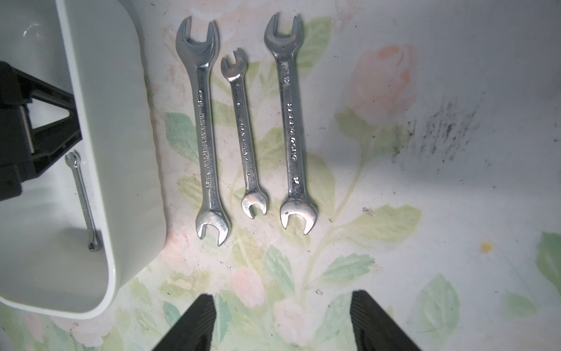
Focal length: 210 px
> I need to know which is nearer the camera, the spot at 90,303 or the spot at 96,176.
The spot at 96,176
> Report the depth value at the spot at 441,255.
0.157 m
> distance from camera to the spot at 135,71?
0.164 m
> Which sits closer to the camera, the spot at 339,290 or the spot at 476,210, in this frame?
The spot at 476,210
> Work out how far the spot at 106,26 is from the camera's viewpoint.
0.138 m
